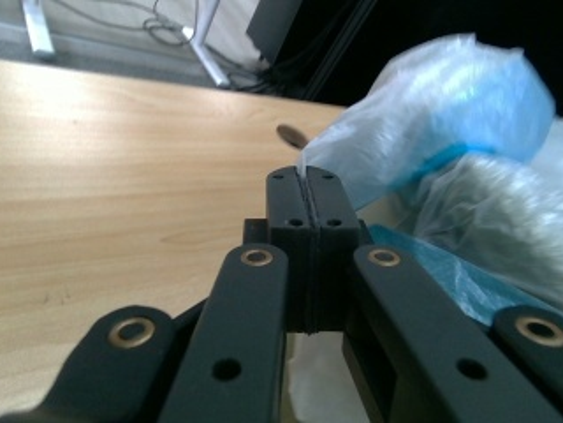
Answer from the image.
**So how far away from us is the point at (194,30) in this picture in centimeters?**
roughly 192.8 centimetres

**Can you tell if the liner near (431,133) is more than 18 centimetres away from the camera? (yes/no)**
no

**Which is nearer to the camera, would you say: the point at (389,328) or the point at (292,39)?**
the point at (389,328)

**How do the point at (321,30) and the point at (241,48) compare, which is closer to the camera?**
the point at (321,30)

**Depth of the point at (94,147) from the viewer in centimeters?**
roughly 30.6 centimetres

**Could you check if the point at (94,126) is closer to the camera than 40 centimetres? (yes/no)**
yes

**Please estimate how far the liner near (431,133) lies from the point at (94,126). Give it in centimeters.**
roughly 28.8 centimetres

